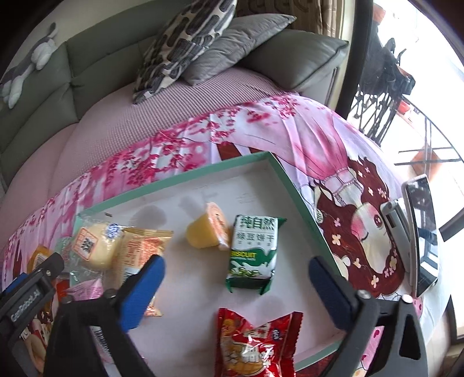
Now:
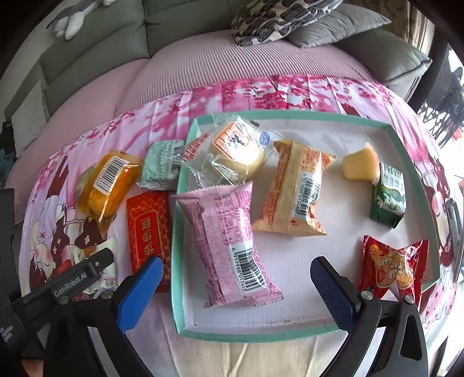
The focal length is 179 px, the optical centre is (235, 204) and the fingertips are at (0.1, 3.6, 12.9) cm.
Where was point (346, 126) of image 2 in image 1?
[208, 177]
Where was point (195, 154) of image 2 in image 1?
[68, 257]
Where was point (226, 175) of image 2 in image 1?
[87, 272]
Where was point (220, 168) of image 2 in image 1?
[82, 268]
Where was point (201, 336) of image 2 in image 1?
out of view
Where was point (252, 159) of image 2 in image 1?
[104, 254]
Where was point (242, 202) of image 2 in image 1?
[90, 297]
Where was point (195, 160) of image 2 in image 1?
[68, 262]
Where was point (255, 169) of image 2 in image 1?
[110, 261]
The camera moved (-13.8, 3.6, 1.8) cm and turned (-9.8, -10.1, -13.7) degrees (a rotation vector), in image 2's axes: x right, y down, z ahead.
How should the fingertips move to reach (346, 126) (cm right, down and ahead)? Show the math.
Same point in image 1: (208, 177)
Lens distortion: too large to triangulate
Estimated depth ≈ 19.5 cm
Right of the camera ≈ 15.4 cm
Down from the camera ≈ -10.9 cm
From the fingertips = (right, down, depth) − fingertips = (15.4, -10.9, 19.5) − (0.1, 3.6, 12.9) = (15.3, -14.5, 6.6) cm
Would closing now pinch that exact spot? no
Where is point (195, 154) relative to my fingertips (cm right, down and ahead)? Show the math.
Same point in image 1: (68, 257)
Lens distortion: too large to triangulate
Estimated depth ≈ 14.9 cm
Right of the camera ≈ -3.5 cm
Down from the camera ≈ -4.4 cm
From the fingertips = (right, down, depth) − fingertips = (-3.5, -4.4, 14.9) − (0.1, 3.6, 12.9) = (-3.6, -8.0, 2.0) cm
Would closing now pinch that exact spot? no
